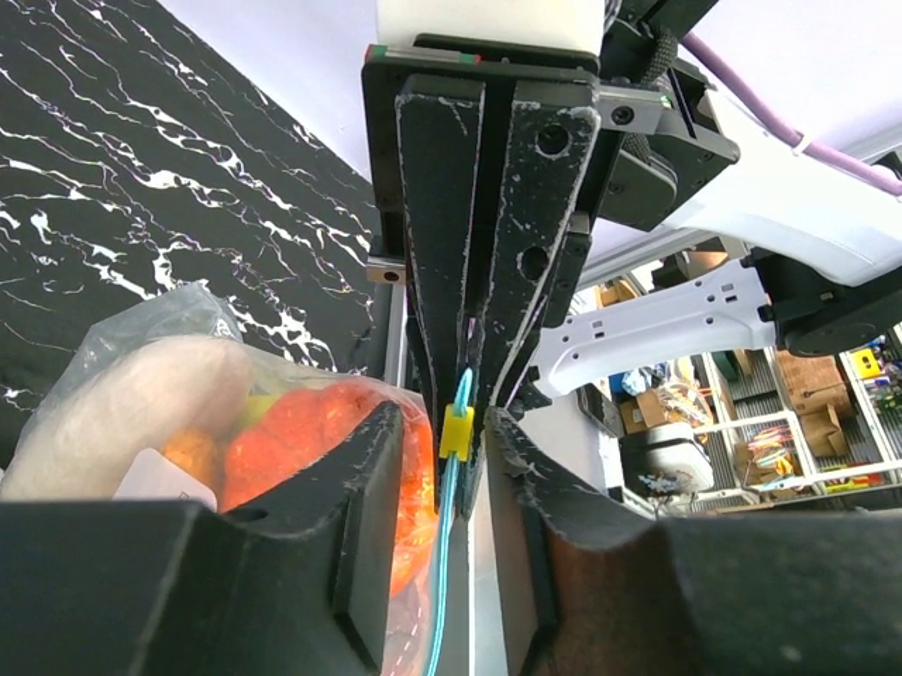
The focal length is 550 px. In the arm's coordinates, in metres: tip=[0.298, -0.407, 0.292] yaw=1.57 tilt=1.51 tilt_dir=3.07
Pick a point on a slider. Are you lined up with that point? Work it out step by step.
Slider: pixel (454, 433)
Where the gripper would land if lowered vertically: (53, 561)
Error right in the picture ~ 0.009 m
Error up in the picture ~ -0.001 m
Picture right, in the arm's axes = (cos(yaw), sin(yaw)) = (cos(1.57), sin(1.57)) = (0.001, 1.000)
Picture up, in the arm's axes = (-sin(yaw), cos(yaw)) = (-1.000, 0.001)
Move = error right * picture right + error up * picture up = 0.009 * (0.001, 1.000) + (-0.001) * (-1.000, 0.001) = (0.001, 0.009) m
New position = tip + move = (0.298, -0.407) + (0.001, 0.009) = (0.299, -0.398) m
Distance to move = sqrt(0.001**2 + 0.009**2) = 0.009 m
Lined up (within 0.02 m)? 0.009 < 0.02, so yes
